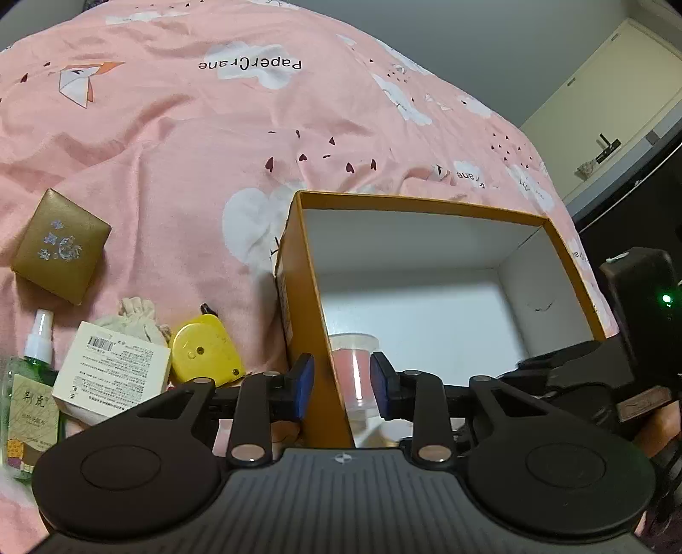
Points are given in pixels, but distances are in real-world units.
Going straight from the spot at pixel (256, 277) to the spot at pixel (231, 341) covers 5.8 cm.
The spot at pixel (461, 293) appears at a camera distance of 36.4 cm.
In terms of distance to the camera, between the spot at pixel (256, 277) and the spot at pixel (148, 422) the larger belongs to the spot at pixel (256, 277).
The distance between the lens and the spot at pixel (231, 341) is 22.7 cm.
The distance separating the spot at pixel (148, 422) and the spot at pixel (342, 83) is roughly 55.1 cm.
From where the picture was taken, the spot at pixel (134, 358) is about 15.9 cm away.
